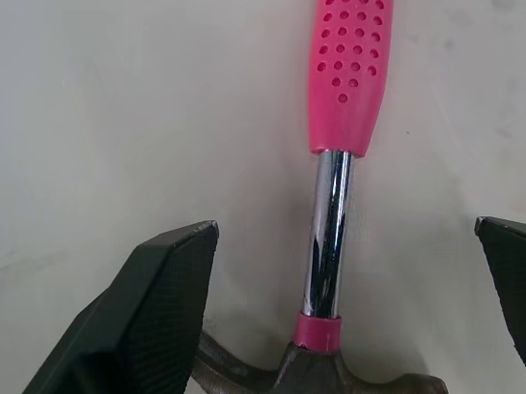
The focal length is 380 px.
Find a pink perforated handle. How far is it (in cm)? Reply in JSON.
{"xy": [350, 50], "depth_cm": 10.2}
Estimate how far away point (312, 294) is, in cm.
9.6
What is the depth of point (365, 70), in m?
0.10
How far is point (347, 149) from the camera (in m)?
0.10
